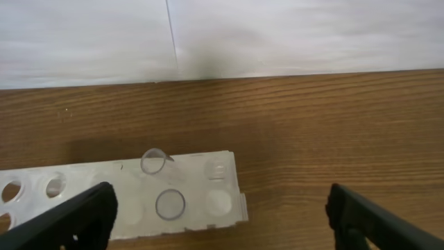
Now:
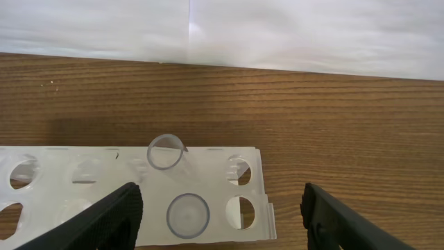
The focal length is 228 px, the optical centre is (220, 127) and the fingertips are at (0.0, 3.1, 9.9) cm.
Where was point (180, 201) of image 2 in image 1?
[164, 195]
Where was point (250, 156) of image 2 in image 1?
[225, 158]
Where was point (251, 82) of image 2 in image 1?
[236, 90]
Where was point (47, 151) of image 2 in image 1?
[71, 168]
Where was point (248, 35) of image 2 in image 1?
[228, 51]
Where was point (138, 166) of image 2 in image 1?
[140, 173]
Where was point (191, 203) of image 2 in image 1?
[172, 196]
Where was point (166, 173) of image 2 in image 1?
[155, 176]
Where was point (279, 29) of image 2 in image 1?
[254, 44]
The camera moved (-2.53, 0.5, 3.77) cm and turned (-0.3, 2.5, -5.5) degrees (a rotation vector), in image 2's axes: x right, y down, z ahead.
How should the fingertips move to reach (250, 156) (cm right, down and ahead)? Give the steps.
Same point in image 1: (225, 158)
Lens distortion: small
With the camera's turn undone = (225, 158) rotated by (0.3, -2.5, 5.5) degrees = (212, 157)
Shift in x = 212 − 250 = -38 px
Pixels from centre = 212 − 220 = -8 px
Depth = (focal length × move right − pixels from centre × move ahead) / shift = (228 × (-2.53) − (-8) × 3.77) / (-38) = (-576.84 − (-30.16)) / (-38) = -546.68 / (-38) = 14.4 cm
Right of the camera = (x − centre x) × depth / focal length = (250 − 220) × 14.4 / 228 = 1.9 cm
Down from the camera = (y − centre y) × depth / focal length = (156 − 127) × 14.4 / 228 = 1.8 cm
From the fingertips = (right, down, depth) − fingertips = (1.9, 1.8, 14.4) − (0.0, 3.1, 9.9) = (1.9, -1.3, 4.5) cm
Would the fingertips close on that exact spot? no
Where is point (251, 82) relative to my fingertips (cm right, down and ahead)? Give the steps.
Same point in image 1: (236, 90)
Lens distortion: small
With the camera's turn undone = (236, 90) rotated by (0.3, -2.5, 5.5) degrees = (230, 90)
Shift in x = 230 − 251 = -21 px
Pixels from centre = 230 − 220 = 10 px
Depth = (focal length × move right − pixels from centre × move ahead) / shift = (228 × (-2.53) − 10 × 3.77) / (-21) = (-576.84 − 37.7) / (-21) = -614.54 / (-21) = 29.3 cm
Right of the camera = (x − centre x) × depth / focal length = (251 − 220) × 29.3 / 228 = 4.0 cm
Down from the camera = (y − centre y) × depth / focal length = (82 − 127) × 29.3 / 228 = -5.8 cm
From the fingertips = (right, down, depth) − fingertips = (4.0, -5.8, 29.3) − (0.0, 3.1, 9.9) = (4.0, -8.9, 19.4) cm
Would the fingertips close on that exact spot? no
